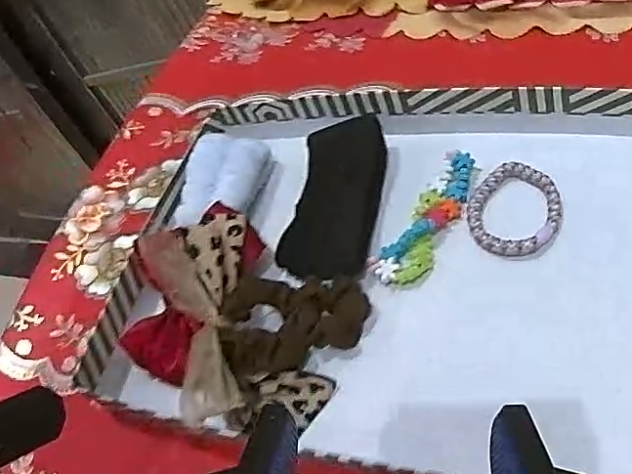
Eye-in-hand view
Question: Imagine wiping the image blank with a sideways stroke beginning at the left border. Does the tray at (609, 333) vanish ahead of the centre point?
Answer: no

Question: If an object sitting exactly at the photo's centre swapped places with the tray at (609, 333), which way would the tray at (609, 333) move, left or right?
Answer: left

